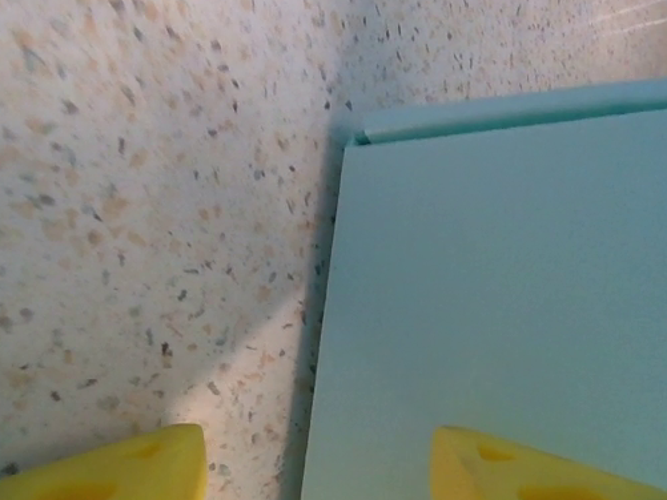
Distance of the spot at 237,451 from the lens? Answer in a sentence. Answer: The spot at 237,451 sits about 0.108 meters away.
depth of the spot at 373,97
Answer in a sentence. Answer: It's roughly 0.144 meters from the lens.
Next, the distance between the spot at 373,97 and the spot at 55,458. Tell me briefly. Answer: Roughly 0.114 meters in a straight line.
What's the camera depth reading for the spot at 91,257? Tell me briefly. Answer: 0.086 meters.
